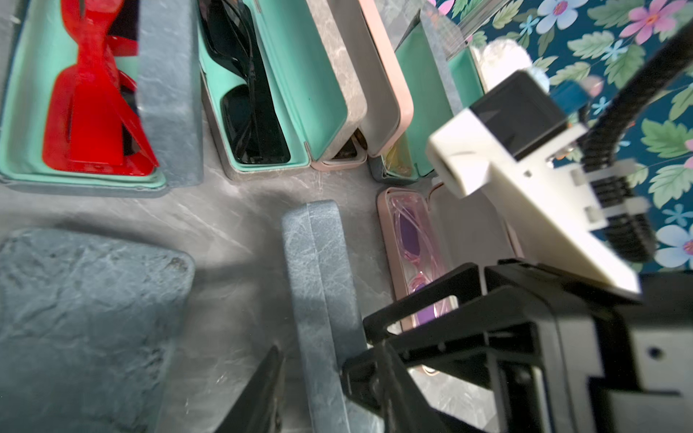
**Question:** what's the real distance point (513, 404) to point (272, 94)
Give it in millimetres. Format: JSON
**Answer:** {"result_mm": 216}

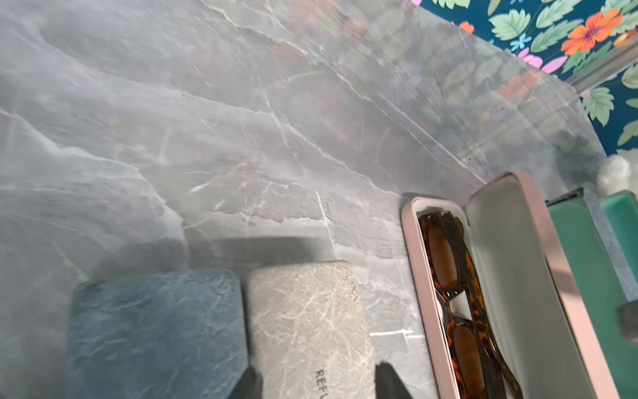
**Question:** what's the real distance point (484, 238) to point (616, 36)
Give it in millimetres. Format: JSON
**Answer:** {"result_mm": 647}

